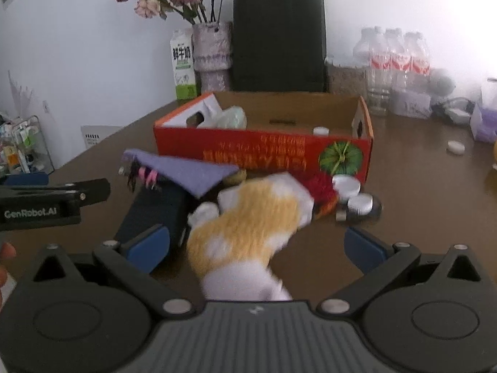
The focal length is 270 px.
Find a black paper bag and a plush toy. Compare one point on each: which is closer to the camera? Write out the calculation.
Black paper bag: at (278, 25), depth ≈ 65.3 cm
Plush toy: at (231, 247), depth ≈ 19.4 cm
Depths: 19.4 < 65.3
Answer: plush toy
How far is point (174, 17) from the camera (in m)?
0.840
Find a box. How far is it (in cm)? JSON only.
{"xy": [278, 139], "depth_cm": 35.4}
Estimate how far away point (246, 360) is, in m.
0.040
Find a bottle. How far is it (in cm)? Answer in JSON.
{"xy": [378, 77], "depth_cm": 65.3}
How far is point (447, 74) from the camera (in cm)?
59.9
